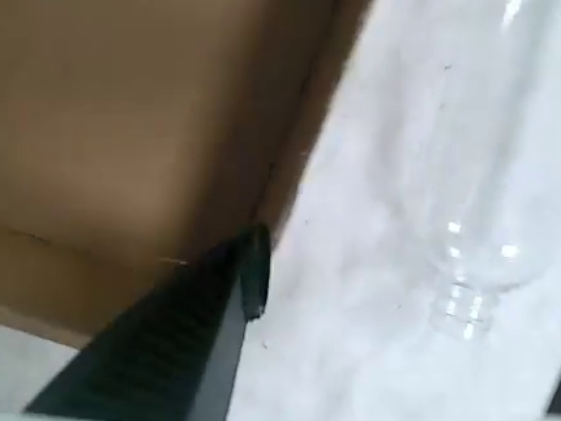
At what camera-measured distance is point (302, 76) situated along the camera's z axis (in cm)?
18.5

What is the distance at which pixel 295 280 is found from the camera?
19.8 centimetres

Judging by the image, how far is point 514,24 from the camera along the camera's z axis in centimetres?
18.4

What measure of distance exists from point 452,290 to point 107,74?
13.2 cm

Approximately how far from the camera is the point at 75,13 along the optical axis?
18.4cm

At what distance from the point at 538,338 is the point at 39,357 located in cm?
16.9

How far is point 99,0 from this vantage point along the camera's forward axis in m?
0.183

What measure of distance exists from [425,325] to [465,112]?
73 millimetres

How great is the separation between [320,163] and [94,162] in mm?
72

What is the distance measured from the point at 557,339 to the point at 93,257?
15.8 centimetres

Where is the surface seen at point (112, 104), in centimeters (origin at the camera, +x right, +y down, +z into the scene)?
(-5.3, -3.4, 18.8)

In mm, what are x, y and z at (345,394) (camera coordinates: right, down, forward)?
(22, 63, 203)

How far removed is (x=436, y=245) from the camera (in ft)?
0.641

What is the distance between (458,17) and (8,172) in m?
0.152

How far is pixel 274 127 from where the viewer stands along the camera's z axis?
0.188 m

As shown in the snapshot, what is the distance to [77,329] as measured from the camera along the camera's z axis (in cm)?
15.4

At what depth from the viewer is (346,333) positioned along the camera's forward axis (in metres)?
0.200

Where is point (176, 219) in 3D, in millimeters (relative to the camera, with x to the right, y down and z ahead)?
(-34, 3, 194)
